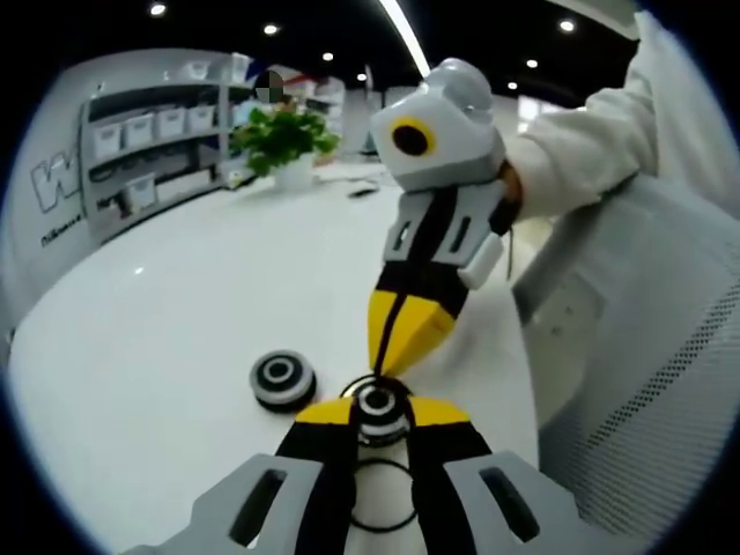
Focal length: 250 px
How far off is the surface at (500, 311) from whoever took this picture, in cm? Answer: roughly 22.5 cm
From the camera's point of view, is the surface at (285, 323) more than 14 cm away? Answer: yes
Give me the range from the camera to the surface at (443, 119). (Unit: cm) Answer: roughly 10.8 cm
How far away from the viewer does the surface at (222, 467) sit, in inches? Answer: roughly 3.6 in
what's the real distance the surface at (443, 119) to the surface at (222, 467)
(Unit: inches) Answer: roughly 9.2 in
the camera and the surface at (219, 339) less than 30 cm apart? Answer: yes
